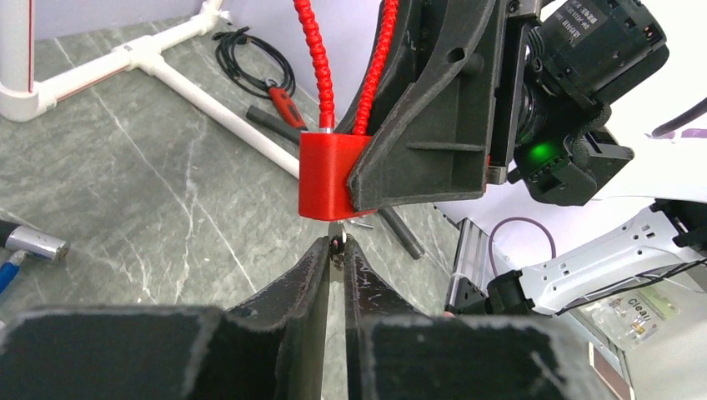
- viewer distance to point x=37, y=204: 362mm.
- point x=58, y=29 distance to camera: 482mm.
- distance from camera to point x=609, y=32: 201mm.
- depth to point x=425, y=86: 146mm.
